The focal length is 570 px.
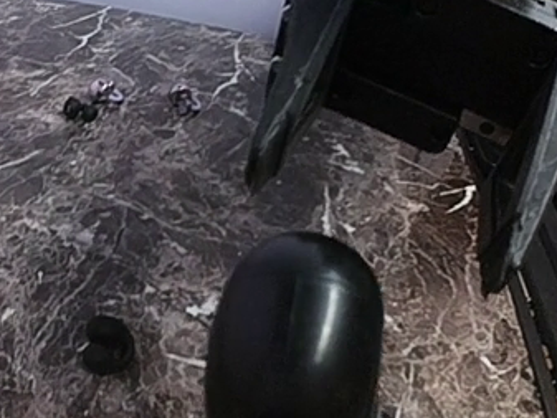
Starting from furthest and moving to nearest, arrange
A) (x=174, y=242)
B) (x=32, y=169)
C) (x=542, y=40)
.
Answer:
(x=32, y=169), (x=174, y=242), (x=542, y=40)

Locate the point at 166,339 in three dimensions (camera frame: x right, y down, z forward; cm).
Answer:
(-5.0, 6.0, 25.0)

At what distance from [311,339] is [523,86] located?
0.472ft

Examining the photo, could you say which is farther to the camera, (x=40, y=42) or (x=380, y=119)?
(x=40, y=42)

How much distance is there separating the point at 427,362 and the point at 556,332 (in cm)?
9.1

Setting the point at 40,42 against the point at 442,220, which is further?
the point at 40,42

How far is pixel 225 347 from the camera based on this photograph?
0.070 metres

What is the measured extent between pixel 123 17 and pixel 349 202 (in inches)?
15.87

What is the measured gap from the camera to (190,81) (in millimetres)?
499

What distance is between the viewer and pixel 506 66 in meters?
0.171

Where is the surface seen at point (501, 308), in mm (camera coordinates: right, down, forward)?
(128, 60, 309)

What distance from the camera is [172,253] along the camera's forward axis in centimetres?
30.0

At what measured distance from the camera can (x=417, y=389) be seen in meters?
0.250

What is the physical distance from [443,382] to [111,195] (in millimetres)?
213

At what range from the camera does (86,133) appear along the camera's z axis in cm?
38.7

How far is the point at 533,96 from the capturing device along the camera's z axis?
0.173 metres

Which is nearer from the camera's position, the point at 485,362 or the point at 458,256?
the point at 485,362

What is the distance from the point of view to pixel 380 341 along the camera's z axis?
0.246 ft

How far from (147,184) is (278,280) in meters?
0.292

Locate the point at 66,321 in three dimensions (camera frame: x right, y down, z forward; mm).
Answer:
(-96, 53, 245)

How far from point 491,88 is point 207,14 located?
59.8cm

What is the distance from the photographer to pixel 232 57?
57.0cm

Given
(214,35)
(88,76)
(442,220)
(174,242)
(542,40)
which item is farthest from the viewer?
(214,35)
